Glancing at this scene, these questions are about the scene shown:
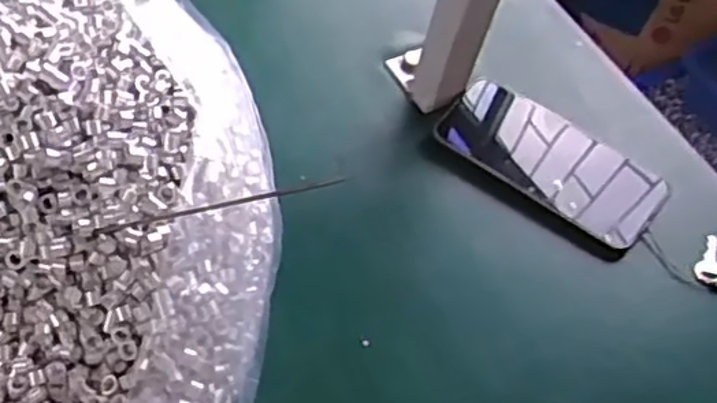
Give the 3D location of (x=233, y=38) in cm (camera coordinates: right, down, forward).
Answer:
(-11.1, -14.2, 66.6)

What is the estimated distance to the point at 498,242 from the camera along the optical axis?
0.557m

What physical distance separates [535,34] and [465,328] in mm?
278

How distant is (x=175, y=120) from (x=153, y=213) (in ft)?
0.226

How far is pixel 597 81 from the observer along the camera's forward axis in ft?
2.115

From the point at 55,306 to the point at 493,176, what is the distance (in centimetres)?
31.9

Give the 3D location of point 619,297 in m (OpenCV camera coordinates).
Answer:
(0.171, 0.066, 0.551)

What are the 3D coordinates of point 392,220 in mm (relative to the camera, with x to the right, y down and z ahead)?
(21, 14, 547)

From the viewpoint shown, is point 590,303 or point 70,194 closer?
point 70,194

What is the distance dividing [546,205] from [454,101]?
0.340 ft

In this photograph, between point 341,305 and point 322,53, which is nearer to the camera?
point 341,305

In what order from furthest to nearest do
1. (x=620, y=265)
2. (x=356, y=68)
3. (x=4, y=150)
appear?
(x=356, y=68) → (x=620, y=265) → (x=4, y=150)

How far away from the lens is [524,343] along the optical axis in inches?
20.81

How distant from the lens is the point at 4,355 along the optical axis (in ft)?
1.403

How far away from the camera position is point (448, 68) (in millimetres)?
571

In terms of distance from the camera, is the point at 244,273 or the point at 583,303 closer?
the point at 244,273

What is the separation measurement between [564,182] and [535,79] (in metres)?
0.135

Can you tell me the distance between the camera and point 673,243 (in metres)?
0.569

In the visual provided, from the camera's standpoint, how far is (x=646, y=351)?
53.3cm

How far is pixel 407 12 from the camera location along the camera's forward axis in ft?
2.110

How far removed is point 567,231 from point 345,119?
18.0 cm

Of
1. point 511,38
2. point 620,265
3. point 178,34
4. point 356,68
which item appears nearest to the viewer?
point 178,34

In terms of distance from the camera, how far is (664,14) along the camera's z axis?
55.18 inches
